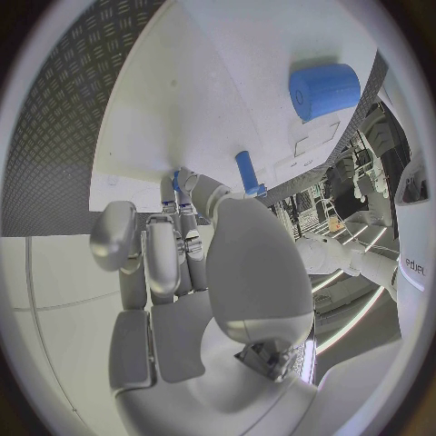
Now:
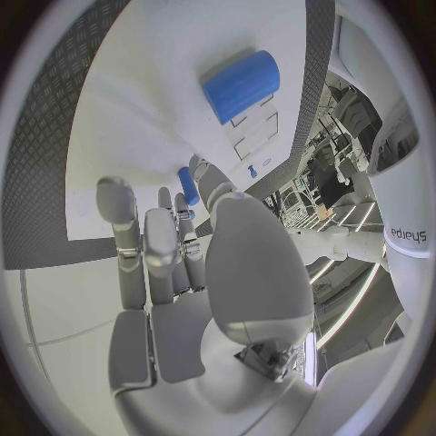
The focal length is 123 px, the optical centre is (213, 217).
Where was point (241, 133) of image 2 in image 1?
[304, 130]
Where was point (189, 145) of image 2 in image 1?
[255, 129]
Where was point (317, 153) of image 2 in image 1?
[338, 163]
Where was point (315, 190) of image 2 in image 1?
[330, 199]
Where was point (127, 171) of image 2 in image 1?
[181, 137]
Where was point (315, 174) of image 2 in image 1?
[332, 183]
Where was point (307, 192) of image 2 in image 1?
[321, 199]
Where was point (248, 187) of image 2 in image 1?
[280, 183]
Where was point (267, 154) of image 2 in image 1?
[309, 157]
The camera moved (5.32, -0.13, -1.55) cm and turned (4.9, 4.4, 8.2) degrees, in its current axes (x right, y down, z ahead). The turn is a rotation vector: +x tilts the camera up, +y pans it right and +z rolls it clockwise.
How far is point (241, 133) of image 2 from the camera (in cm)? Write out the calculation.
Same point in image 1: (304, 130)
Lens distortion: too large to triangulate
Depth by eye ≈ 13.7 cm
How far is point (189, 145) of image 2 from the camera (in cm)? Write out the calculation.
Same point in image 1: (255, 129)
Lens distortion: too large to triangulate
Depth by eye ≈ 13.4 cm
